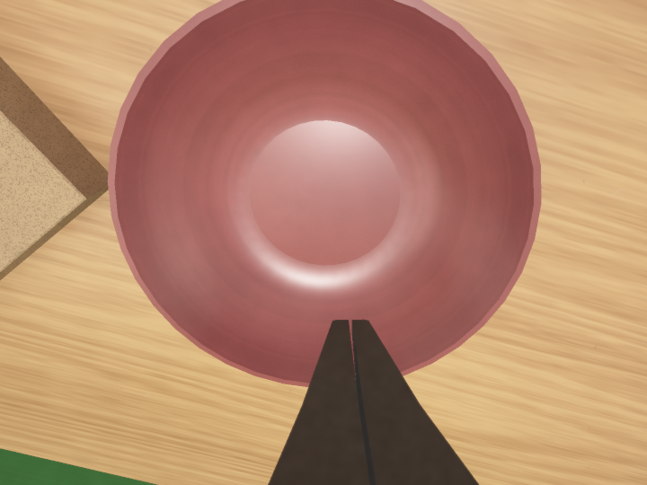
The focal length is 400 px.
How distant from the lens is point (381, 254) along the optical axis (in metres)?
0.225

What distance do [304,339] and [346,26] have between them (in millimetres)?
157

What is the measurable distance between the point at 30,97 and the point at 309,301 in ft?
0.577

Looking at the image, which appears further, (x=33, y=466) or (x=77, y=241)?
(x=33, y=466)

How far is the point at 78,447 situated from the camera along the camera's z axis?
313 millimetres

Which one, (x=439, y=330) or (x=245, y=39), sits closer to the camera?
(x=245, y=39)

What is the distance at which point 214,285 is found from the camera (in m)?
0.219

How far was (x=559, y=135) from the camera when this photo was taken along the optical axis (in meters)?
0.198

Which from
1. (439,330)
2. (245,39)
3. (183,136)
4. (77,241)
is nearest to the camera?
(245,39)

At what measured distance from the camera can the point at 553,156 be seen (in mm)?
202

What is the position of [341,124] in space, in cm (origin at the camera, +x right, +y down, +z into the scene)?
(0.9, -5.8, 19.7)

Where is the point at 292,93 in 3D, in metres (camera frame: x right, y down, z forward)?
(-0.015, -0.070, 0.190)

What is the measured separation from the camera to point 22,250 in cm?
20.6

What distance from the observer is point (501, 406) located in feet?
0.895

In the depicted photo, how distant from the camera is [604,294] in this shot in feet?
0.764

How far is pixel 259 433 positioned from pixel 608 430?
9.65 inches

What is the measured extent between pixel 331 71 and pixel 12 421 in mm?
344
